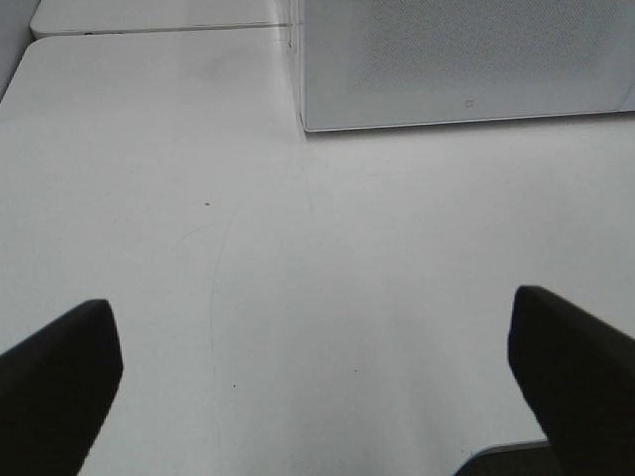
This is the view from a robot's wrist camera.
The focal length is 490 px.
Operator: is the point at 620,319 behind the point at 104,37 depth-wise
Return a boolean.
Robot: False
Operator: The point at 489,125 or the point at 298,310, which one's closer? Tell me briefly.
Robot: Closer: the point at 298,310
Operator: Guess how far the point at 522,155 is from the lens. Tell me briefly.
Robot: Looks like 0.524 metres.
Operator: How much distance separates the camera from the point at 418,400? Tell me briefly.
Robot: Approximately 0.361 metres.
